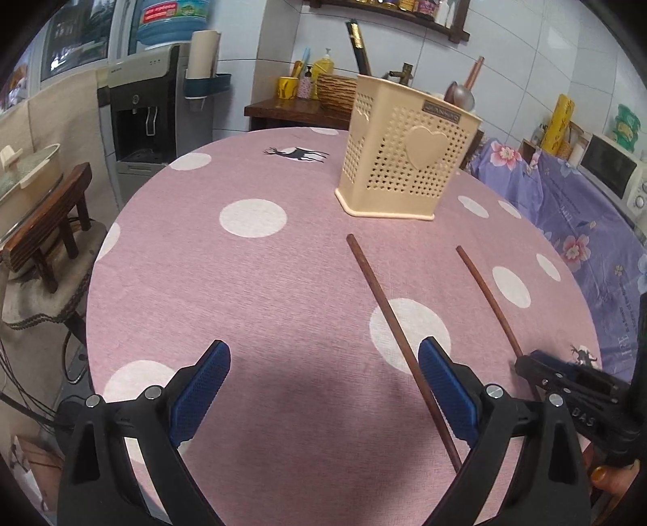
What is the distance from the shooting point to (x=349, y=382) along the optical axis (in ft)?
0.48

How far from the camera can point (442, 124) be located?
20.2 centimetres

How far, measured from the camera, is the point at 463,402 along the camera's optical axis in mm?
65

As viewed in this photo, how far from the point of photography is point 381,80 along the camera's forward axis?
16.5 cm

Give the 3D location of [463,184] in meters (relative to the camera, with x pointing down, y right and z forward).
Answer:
(-0.196, 0.314, 0.471)

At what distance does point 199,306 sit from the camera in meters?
0.16

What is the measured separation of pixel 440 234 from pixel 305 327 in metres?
0.22

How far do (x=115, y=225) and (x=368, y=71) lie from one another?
1.057ft

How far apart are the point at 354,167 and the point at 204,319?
0.21m

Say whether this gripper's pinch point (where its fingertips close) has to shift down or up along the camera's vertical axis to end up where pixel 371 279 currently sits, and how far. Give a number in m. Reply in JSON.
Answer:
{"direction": "up", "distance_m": 0.028}

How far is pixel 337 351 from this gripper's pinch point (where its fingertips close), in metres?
0.04

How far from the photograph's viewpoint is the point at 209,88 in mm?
538

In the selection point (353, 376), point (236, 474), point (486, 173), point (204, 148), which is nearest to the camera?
point (236, 474)

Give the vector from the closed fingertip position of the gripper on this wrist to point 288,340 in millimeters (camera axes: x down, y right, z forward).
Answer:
(11, -23, 29)

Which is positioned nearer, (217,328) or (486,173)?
(217,328)

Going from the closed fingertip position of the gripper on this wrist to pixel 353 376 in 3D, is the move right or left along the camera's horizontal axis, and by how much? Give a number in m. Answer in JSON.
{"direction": "right", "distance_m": 0.019}

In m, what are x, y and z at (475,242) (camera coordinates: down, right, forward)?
(-0.040, 0.210, 0.297)

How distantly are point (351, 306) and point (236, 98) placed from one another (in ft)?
3.02

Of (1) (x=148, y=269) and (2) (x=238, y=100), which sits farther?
(2) (x=238, y=100)

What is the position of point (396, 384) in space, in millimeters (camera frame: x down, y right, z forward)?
(75, 48, 148)

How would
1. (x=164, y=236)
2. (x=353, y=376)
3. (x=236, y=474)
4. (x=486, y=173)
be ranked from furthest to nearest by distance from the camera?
(x=486, y=173) > (x=164, y=236) > (x=353, y=376) > (x=236, y=474)

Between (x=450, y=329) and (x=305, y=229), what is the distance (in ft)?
0.54

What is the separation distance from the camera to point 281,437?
0.376 ft

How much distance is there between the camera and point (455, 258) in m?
0.26

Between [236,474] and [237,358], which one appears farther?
[237,358]

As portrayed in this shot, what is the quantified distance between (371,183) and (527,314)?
9.49 inches

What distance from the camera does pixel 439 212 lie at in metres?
0.33
